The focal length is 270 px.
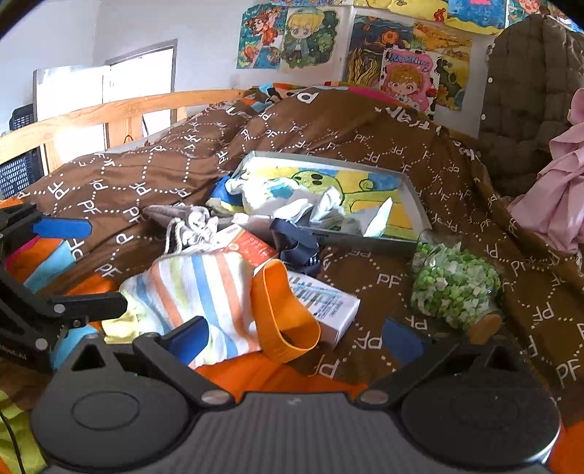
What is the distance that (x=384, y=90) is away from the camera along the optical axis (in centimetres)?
95.1

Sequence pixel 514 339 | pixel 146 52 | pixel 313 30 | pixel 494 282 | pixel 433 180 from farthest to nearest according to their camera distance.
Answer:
pixel 146 52
pixel 313 30
pixel 433 180
pixel 494 282
pixel 514 339

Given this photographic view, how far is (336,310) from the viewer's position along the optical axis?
0.901 ft

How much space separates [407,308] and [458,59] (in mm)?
1109

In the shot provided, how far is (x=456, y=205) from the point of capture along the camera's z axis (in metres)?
0.517

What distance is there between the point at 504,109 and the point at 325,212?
2.305 ft

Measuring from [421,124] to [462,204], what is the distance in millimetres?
282

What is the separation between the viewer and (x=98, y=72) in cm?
133.8

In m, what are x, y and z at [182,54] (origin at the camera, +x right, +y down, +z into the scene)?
(-0.683, -1.196, 1.195)

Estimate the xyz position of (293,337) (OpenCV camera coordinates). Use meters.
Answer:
(-0.002, 0.082, 0.257)

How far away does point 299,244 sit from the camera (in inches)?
12.90

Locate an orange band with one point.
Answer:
(281, 314)

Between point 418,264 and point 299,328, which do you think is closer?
point 299,328

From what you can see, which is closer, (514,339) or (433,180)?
(514,339)

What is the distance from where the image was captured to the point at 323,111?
2.246 feet

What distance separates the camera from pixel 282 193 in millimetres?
463

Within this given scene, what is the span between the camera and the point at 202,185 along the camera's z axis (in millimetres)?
471

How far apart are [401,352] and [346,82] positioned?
1207mm
